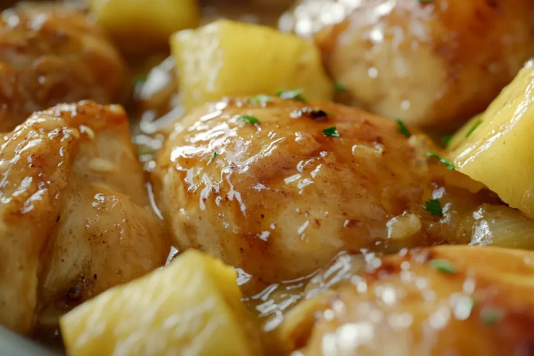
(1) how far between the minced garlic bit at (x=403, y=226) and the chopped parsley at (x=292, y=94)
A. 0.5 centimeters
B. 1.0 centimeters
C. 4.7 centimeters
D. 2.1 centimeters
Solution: C
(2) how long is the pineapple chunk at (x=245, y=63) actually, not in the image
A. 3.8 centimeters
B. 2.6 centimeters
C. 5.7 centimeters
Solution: A
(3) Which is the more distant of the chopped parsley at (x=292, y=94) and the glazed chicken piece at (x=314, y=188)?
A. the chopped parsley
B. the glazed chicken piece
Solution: A
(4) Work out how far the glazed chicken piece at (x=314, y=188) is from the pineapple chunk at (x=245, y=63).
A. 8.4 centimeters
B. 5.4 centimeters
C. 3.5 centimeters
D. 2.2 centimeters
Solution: B
